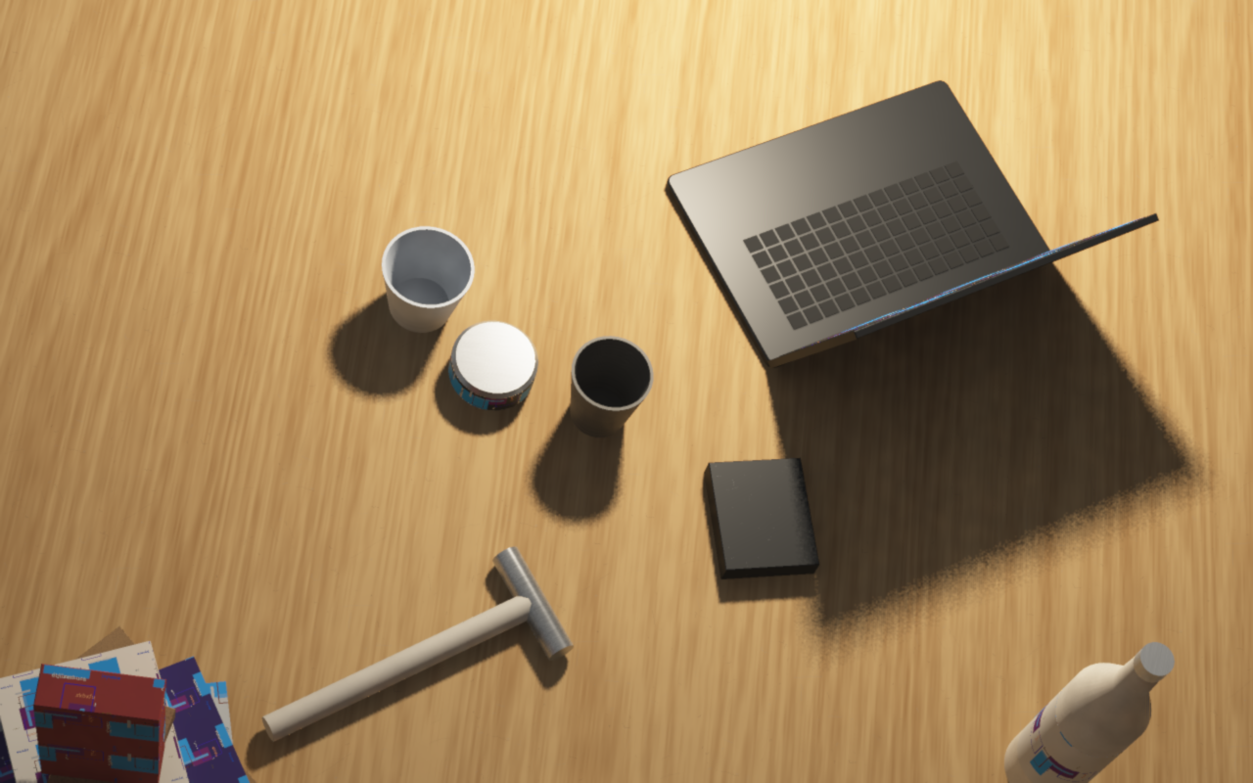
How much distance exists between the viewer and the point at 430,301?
8.026ft

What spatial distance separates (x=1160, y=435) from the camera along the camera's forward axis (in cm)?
252.9

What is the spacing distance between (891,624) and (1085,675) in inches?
10.11

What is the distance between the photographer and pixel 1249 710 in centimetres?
240.9

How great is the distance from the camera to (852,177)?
8.492 feet

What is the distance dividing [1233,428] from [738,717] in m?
0.631

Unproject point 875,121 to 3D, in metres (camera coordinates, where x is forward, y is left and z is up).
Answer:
(2.625, -0.264, 0.286)

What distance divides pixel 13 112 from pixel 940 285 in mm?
953

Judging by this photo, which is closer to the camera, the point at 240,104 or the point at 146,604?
the point at 146,604

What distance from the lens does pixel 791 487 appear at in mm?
2402

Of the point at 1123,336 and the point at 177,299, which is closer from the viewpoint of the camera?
the point at 177,299

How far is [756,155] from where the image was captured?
2.580 metres

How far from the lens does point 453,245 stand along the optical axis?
240.5 centimetres

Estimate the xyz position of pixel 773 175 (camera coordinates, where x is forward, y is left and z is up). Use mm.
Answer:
(2573, -153, 225)

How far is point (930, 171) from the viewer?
102.66 inches

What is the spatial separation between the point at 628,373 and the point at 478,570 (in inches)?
9.59

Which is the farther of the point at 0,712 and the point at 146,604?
the point at 146,604
